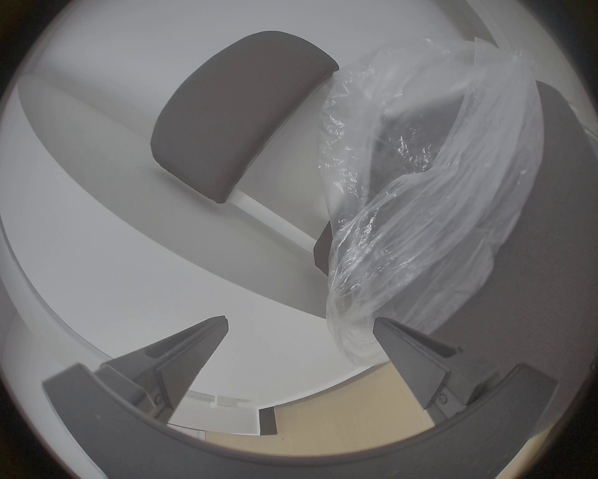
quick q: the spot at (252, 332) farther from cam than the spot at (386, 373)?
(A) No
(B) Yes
A
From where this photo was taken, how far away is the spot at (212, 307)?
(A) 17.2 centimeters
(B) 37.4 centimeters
A
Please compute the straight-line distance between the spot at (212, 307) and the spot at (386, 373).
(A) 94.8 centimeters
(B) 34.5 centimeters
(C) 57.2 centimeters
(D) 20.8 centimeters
C
